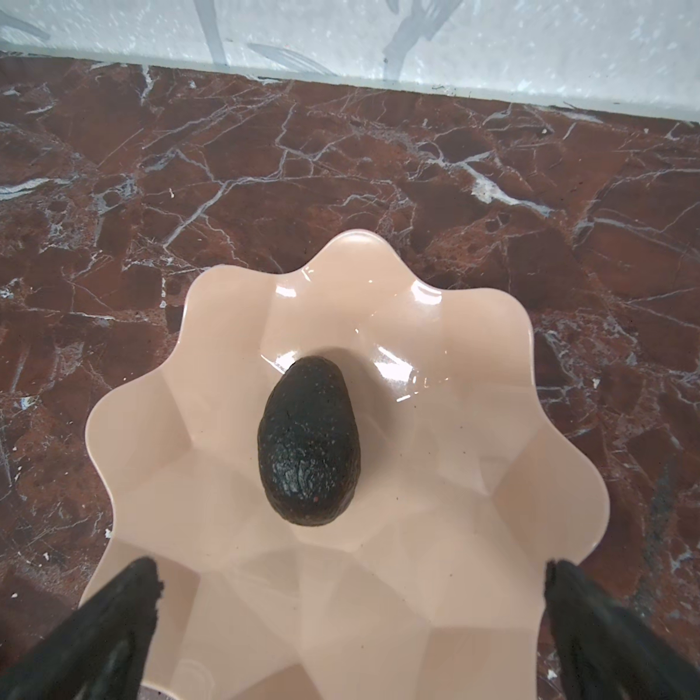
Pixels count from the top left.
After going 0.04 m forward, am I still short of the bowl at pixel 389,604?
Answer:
yes
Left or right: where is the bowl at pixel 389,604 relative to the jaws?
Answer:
Aligning the TCP with the bowl at pixel 389,604 requires a shift to the right.
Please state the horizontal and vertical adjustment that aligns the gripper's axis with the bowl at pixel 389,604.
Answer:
To center the bowl at pixel 389,604 on the tool axis, the gripper moves 0.025 m to the right and 0.117 m down.
